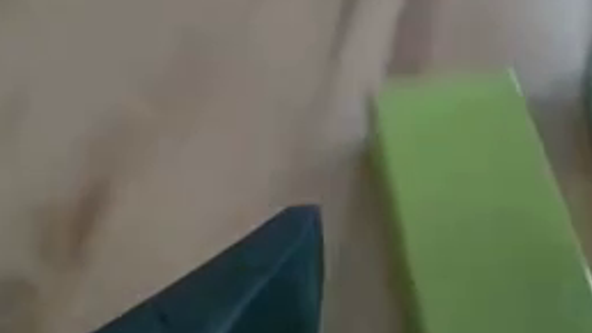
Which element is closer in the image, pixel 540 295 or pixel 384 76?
pixel 540 295

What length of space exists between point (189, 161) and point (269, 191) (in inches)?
0.69

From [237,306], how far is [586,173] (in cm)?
9.2

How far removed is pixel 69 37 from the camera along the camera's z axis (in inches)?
6.89

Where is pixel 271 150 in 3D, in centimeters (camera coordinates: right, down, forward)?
(-0.4, -0.3, 15.3)

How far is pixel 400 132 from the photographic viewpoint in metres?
0.134

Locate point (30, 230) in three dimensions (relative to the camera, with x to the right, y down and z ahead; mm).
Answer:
(-47, 11, 149)

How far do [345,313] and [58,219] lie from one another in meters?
0.057

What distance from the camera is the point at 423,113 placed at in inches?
5.34

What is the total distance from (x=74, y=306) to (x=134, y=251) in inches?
0.52

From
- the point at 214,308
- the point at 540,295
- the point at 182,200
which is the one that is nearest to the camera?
the point at 214,308

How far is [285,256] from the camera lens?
0.090m

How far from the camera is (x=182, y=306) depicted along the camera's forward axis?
0.258ft

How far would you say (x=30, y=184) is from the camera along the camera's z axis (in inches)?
6.06

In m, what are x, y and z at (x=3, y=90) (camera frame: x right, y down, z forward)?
(-0.060, -0.016, 0.168)

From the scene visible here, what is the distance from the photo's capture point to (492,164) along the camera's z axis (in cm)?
12.8

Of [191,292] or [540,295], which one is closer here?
[191,292]

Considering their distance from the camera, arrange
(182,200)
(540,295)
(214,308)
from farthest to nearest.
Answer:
(182,200) → (540,295) → (214,308)

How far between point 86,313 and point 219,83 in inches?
2.10

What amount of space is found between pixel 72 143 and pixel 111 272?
0.031m

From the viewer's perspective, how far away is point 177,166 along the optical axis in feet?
0.503

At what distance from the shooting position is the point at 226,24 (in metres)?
0.174

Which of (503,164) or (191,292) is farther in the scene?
(503,164)
